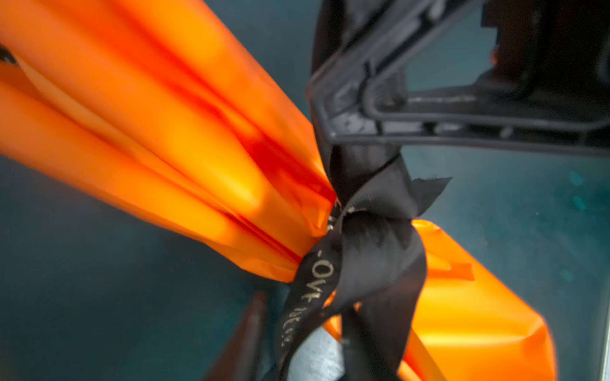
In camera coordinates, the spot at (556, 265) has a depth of 21.9 cm.
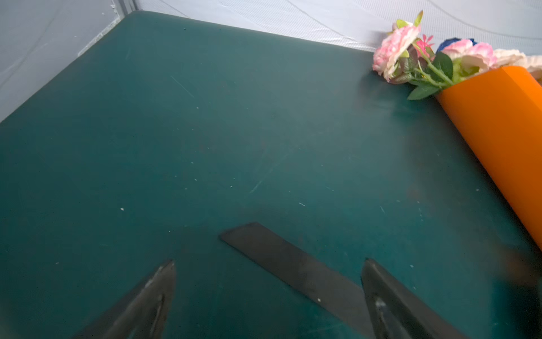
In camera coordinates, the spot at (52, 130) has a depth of 17.7 cm.
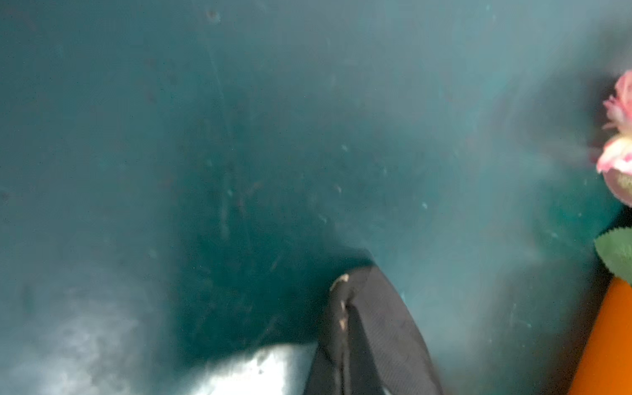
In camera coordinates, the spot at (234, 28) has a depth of 6.9 cm.
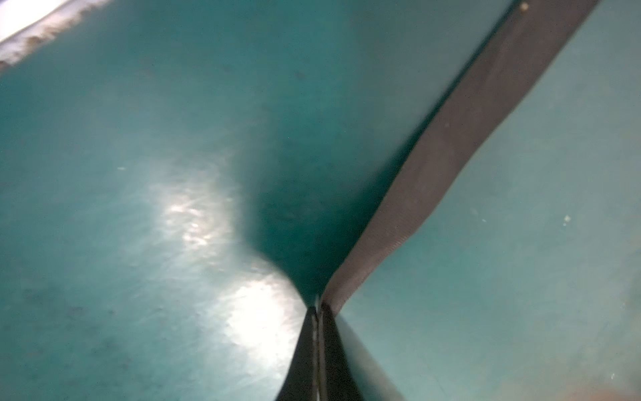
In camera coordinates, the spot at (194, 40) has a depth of 6.3 cm.
